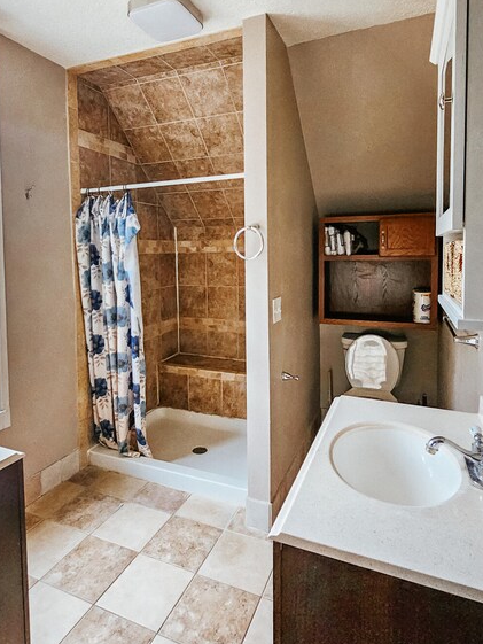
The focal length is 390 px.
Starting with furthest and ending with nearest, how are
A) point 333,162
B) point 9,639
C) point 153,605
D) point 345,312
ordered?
point 345,312 > point 333,162 > point 153,605 > point 9,639

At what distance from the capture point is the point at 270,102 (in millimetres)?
1780

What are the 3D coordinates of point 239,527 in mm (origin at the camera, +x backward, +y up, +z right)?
(-2153, -1021, -16)

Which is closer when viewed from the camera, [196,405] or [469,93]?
[469,93]

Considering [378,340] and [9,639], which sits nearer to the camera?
[9,639]

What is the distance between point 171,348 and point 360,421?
243 cm

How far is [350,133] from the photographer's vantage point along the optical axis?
2.30 meters

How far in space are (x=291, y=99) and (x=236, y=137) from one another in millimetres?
483

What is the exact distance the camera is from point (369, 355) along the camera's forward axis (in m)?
2.69

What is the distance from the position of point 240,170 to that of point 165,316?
1.43 metres

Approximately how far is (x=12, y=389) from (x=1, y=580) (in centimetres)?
121

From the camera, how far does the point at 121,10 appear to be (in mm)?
1636

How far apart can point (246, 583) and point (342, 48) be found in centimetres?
258

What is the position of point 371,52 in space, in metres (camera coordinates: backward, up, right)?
(-1.90, 1.40, 0.67)

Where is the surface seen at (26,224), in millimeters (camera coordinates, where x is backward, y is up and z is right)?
(-2066, 546, -1178)

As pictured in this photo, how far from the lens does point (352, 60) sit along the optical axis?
1947 mm

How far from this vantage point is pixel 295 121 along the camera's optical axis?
221 cm

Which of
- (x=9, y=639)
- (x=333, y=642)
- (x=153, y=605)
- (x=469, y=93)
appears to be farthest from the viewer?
(x=153, y=605)

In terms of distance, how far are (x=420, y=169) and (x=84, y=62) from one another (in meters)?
2.13

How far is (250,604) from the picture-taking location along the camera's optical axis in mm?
1720

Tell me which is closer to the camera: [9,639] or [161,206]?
[9,639]

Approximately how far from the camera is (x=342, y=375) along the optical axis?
125 inches

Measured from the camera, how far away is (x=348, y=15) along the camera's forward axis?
1710 millimetres
